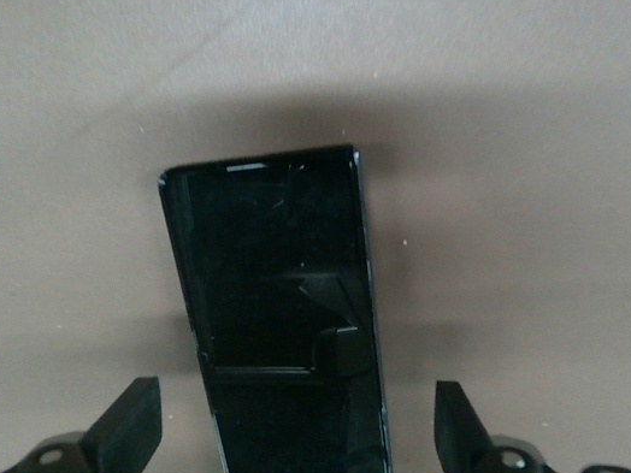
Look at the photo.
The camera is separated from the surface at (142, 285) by 7.3 inches.
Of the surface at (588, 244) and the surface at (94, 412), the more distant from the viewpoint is the surface at (94, 412).
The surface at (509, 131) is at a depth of 6.3 inches.
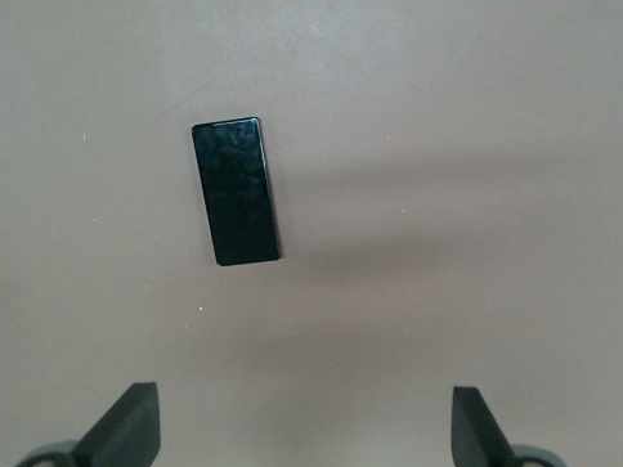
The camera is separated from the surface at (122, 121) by 21.1 inches.
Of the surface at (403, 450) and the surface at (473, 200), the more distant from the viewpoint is the surface at (403, 450).
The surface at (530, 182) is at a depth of 20.5 inches.
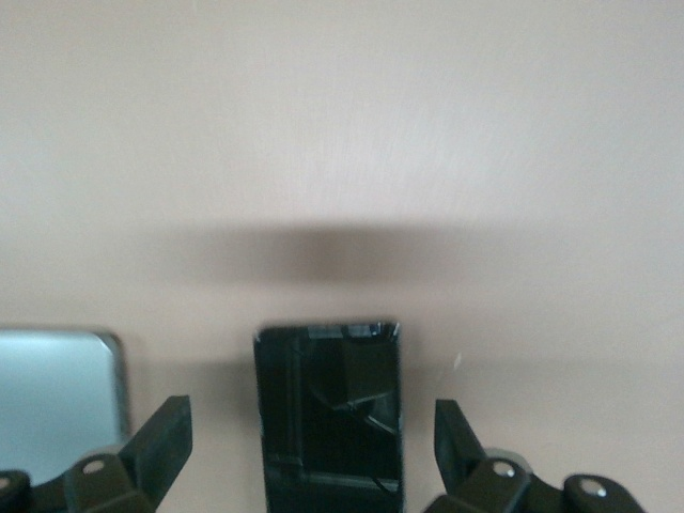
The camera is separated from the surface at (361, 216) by 8.2 inches.
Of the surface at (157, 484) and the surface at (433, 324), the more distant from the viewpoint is the surface at (433, 324).
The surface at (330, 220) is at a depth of 8.3 inches.
